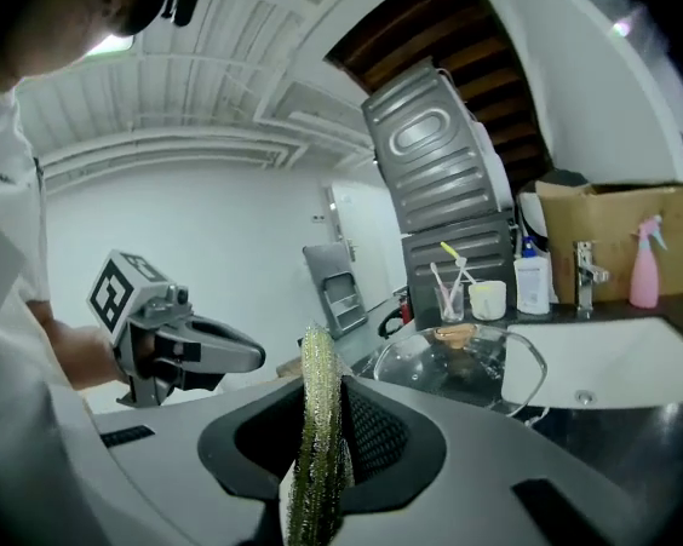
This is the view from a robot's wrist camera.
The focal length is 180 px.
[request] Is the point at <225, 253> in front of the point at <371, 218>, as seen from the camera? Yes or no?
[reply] yes
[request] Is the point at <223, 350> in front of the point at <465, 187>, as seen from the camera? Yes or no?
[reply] yes
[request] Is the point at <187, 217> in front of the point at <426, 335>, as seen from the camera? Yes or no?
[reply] no
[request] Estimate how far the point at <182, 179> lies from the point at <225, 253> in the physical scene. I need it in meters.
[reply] 0.93 m
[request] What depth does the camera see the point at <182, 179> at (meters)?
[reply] 1.38 m
